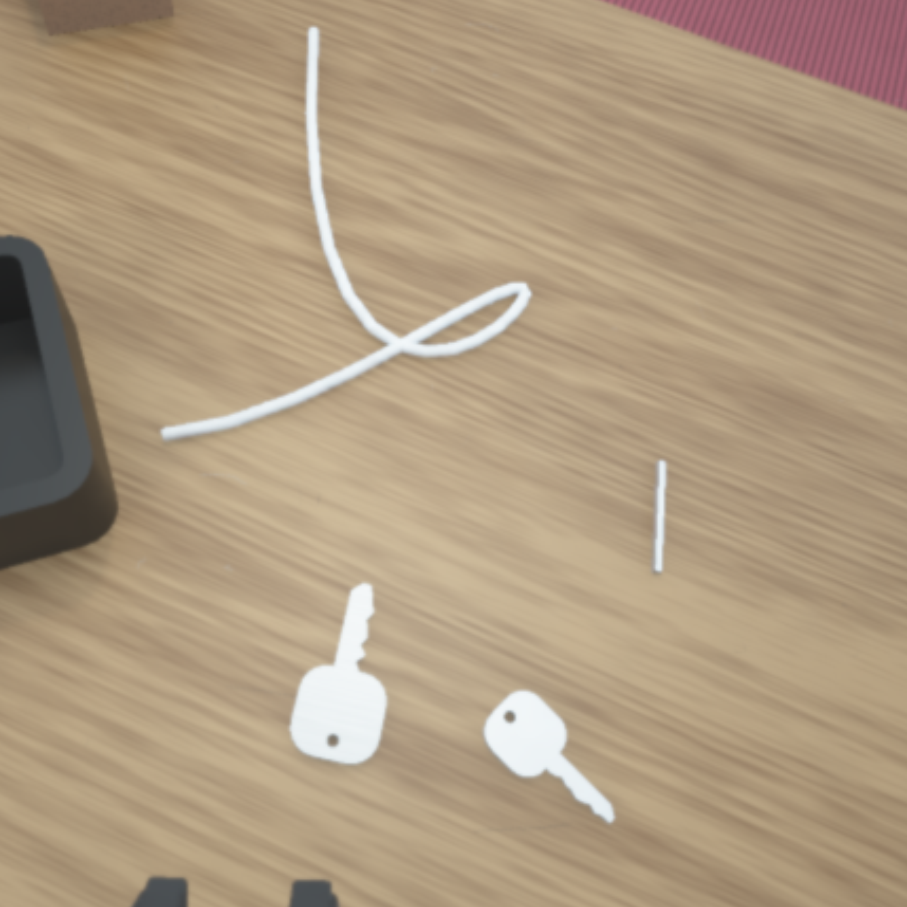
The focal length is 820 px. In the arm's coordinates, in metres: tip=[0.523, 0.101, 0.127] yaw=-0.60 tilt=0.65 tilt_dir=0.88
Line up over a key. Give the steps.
Key: at (341, 696)
Going straight down, the gripper lands at: (262, 882)
Error right in the picture: about 0.020 m
Error up in the picture: about 0.051 m
Picture right, in the arm's axes = (cos(yaw), sin(yaw)) = (cos(-0.60), sin(-0.60)) = (0.825, -0.565)
Picture up, in the arm's axes = (-sin(yaw), cos(yaw)) = (0.565, 0.825)
Move = error right * picture right + error up * picture up = 0.020 * (0.825, -0.565) + 0.051 * (0.565, 0.825) = (0.045, 0.031) m
Goal = tip + move = (0.523, 0.101) + (0.045, 0.031) = (0.568, 0.132) m
Length of the move = sqrt(0.045^2 + 0.031^2) = 0.055 m
Lined up before moving (within 0.02 m)? 0.055 >= 0.02, so no
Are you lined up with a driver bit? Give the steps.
Driver bit: at (658, 516)
Going straight down, the gripper lands at: (262, 882)
Error right in the picture: about 0.126 m
Error up in the picture: about 0.115 m
Picture right, in the arm's axes = (cos(yaw), sin(yaw)) = (cos(-0.60), sin(-0.60)) = (0.825, -0.565)
Picture up, in the arm's axes = (-sin(yaw), cos(yaw)) = (0.565, 0.825)
Move = error right * picture right + error up * picture up = 0.126 * (0.825, -0.565) + 0.115 * (0.565, 0.825) = (0.169, 0.024) m
Goal = tip + move = (0.523, 0.101) + (0.169, 0.024) = (0.692, 0.125) m
Length of the move = sqrt(0.169^2 + 0.024^2) = 0.171 m
Lined up (within 0.02 m)? 0.171 >= 0.02, so no
